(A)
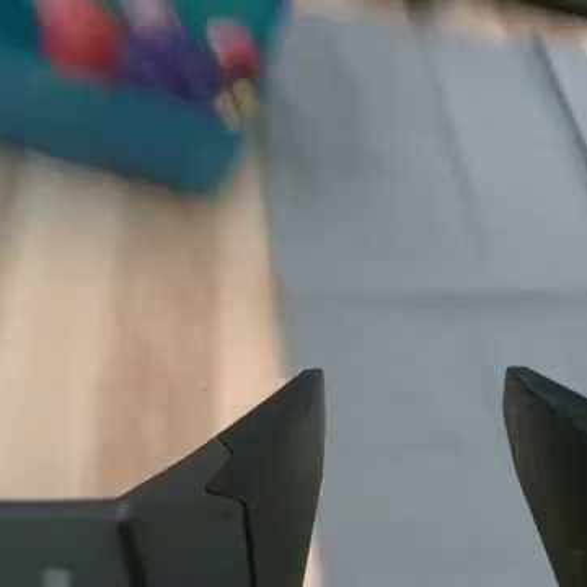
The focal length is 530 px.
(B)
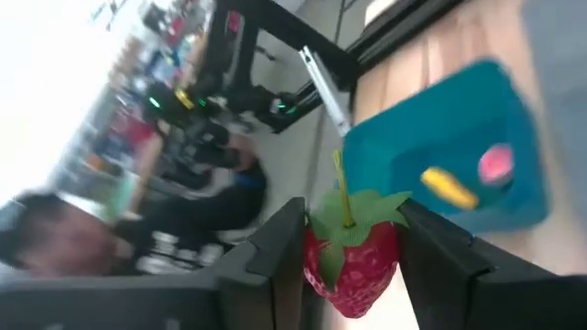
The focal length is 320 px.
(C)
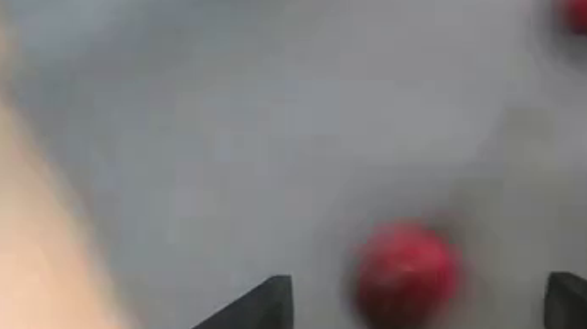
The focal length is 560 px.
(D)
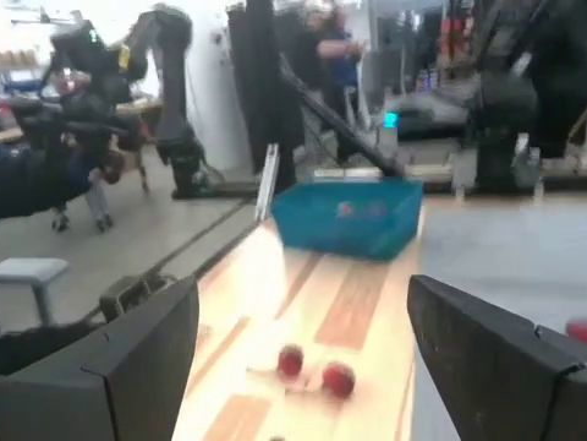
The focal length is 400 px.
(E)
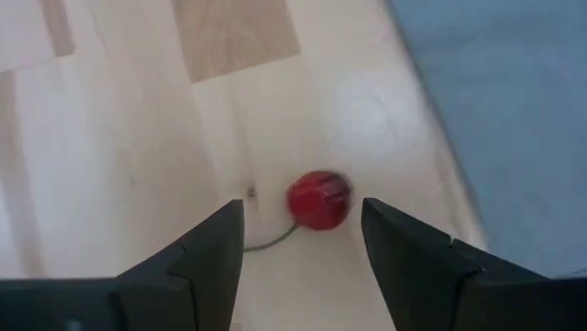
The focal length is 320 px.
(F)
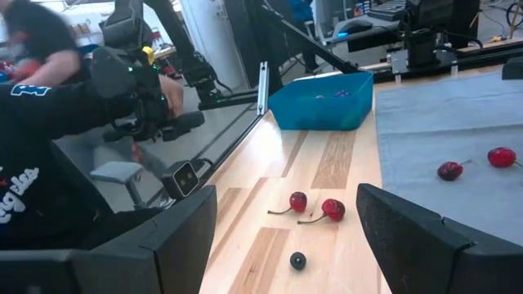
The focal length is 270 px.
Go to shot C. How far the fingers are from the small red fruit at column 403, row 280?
0.004m.
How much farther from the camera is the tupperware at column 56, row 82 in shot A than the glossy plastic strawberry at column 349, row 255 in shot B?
0.151m.
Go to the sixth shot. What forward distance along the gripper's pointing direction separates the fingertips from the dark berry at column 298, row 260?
0.104m.
